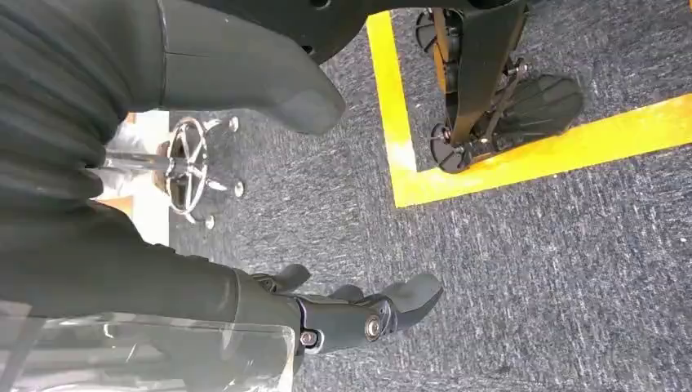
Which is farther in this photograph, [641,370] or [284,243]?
[284,243]

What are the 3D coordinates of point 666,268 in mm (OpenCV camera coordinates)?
(409, 89, 447)

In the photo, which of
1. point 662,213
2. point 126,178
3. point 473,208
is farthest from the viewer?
point 126,178

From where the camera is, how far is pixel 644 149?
46.2cm

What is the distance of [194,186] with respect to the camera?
1.121m

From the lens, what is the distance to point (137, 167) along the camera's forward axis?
1.058 metres

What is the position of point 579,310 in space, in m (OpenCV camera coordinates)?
(0.335, 0.161, 0.502)

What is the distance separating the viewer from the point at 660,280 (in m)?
0.449

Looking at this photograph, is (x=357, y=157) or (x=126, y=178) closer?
(x=357, y=157)

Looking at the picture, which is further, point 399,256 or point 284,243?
point 284,243

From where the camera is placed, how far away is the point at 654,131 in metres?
0.456

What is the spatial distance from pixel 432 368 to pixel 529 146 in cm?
42.2

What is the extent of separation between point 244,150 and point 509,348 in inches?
31.82

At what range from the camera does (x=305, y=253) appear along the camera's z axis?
2.817 ft

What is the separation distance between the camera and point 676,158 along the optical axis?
0.443 meters

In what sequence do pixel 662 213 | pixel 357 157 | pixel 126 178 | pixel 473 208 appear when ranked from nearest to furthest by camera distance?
pixel 662 213, pixel 473 208, pixel 357 157, pixel 126 178

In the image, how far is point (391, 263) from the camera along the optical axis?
706mm

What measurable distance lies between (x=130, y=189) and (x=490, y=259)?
1155 mm

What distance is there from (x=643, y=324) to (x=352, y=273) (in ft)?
1.591

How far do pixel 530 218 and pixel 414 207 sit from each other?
0.663ft

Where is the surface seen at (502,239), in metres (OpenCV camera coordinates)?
(0.253, 0.066, 0.571)

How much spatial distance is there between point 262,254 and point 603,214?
0.764m

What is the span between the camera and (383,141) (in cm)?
72.6
